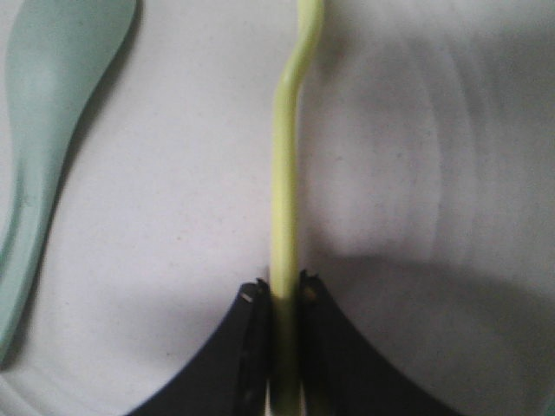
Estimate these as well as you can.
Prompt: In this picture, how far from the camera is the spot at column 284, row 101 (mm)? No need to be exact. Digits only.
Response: 119

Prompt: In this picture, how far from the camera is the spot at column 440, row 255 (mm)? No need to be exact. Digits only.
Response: 124

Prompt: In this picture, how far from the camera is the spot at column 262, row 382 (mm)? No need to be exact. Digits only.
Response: 95

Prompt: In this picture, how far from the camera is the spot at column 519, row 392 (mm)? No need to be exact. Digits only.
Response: 121

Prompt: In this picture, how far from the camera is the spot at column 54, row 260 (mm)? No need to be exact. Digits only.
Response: 143

